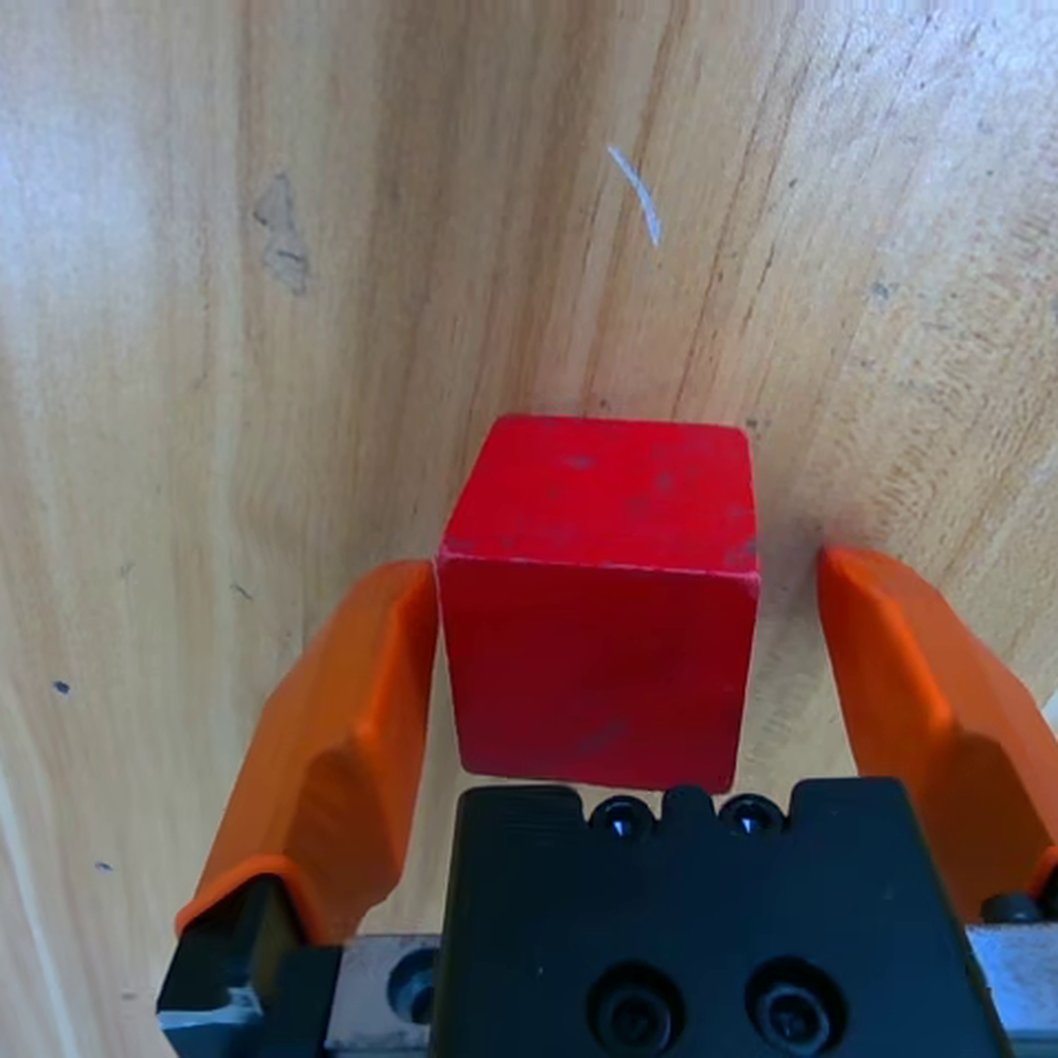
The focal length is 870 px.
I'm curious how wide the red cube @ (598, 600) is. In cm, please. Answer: 3.8 cm
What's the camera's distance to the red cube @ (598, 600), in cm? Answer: 10.4 cm
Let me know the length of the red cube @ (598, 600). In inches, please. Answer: 2.1 in
